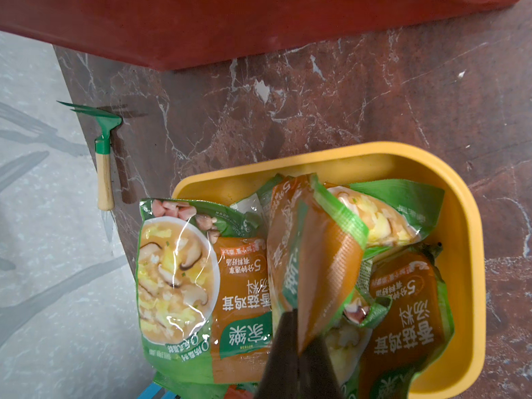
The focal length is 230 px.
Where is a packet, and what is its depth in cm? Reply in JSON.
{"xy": [203, 295], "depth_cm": 19.5}
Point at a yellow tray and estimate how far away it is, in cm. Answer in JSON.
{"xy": [373, 161], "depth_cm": 13.5}
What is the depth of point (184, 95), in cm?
26.1
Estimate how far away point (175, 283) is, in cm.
18.8
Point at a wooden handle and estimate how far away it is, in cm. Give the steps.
Pixel: (106, 200)
Opposite edges: (103, 154), (106, 210)
Size in pixels = √((106 - 103)² + (210 - 154)²) = 56 px
Physical size ≈ 8.4 cm
Depth = focal length × physical size / size in pixels = 230 × 8.4 / 56 = 34.5 cm
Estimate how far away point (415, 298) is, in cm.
13.9
